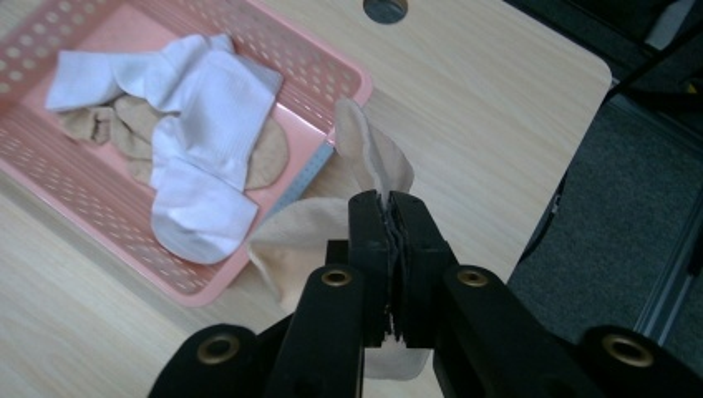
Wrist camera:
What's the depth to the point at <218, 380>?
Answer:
approximately 0.051 metres
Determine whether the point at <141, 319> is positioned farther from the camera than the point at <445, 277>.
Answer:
yep
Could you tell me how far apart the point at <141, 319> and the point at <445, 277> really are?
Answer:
approximately 0.315 metres
